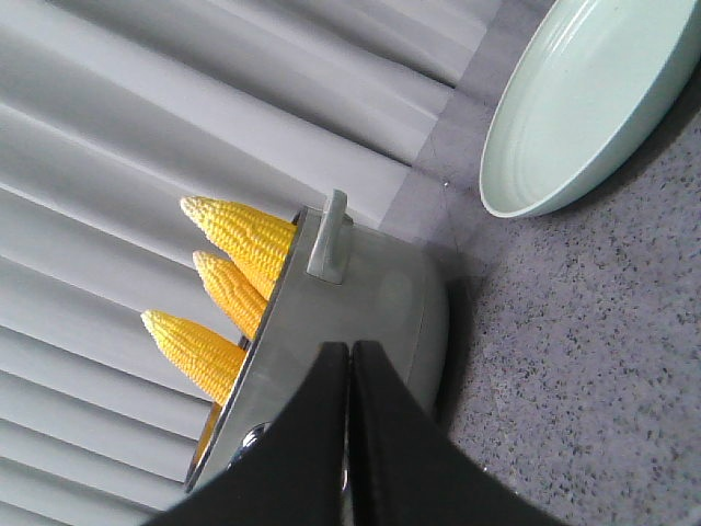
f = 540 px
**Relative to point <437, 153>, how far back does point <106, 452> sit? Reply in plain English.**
Just about 16.5 in.

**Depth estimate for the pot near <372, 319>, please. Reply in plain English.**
Depth: 13.8 in.

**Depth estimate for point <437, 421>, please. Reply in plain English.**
14.4 in from the camera.

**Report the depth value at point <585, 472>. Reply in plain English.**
Its depth is about 8.7 in.

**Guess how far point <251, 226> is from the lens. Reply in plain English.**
That's 16.7 in.

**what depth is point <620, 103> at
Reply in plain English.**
Looks like 11.7 in.

